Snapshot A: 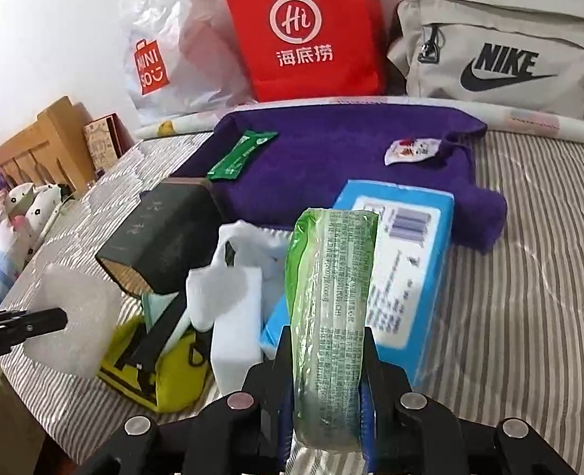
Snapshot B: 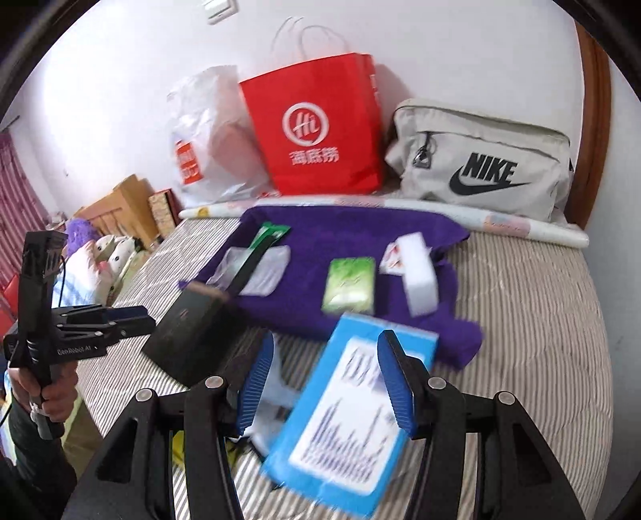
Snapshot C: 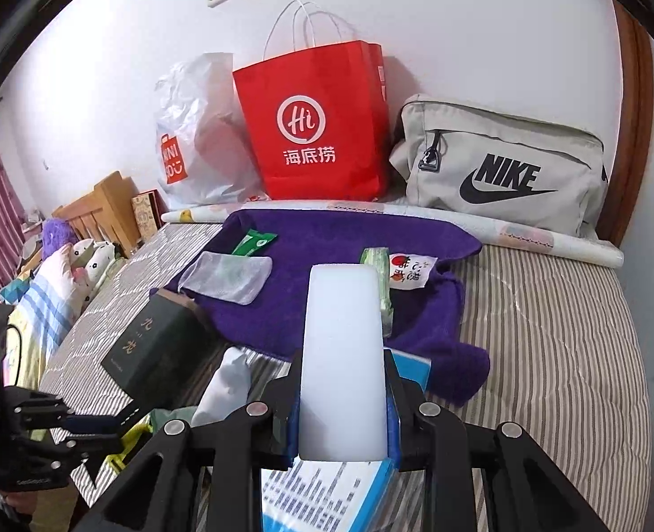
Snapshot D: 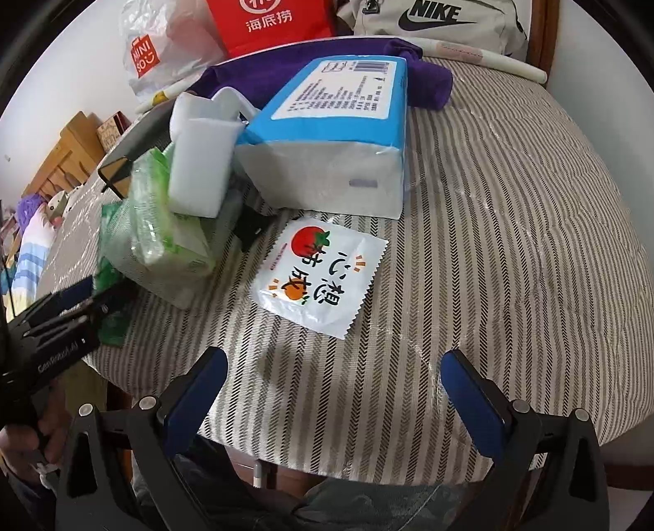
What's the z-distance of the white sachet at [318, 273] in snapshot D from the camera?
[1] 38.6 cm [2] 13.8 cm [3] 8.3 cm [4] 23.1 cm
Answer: 2
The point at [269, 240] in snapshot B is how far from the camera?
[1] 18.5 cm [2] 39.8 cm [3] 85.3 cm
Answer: 2
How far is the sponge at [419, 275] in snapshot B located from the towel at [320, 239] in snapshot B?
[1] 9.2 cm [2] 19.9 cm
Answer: 2
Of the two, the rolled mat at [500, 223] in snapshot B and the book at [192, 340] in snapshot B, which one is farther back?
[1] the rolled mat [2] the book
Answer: 1
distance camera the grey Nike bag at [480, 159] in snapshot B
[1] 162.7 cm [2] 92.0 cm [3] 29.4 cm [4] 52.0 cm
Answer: 3
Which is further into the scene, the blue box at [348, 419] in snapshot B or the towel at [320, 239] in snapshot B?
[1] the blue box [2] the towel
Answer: 2
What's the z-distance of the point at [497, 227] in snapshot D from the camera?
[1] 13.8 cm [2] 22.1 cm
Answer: 1
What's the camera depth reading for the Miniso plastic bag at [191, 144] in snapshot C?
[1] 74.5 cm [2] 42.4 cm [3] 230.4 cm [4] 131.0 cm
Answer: 2
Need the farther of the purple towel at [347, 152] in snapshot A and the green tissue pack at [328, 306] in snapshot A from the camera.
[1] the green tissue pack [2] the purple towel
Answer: 2
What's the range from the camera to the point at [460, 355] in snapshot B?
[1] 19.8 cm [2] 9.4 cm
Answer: 1
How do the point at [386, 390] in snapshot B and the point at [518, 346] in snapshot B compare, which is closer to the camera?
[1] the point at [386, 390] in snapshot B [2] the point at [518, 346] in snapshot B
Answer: 1
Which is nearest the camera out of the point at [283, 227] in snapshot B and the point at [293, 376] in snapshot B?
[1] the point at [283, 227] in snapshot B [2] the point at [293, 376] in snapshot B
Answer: 2
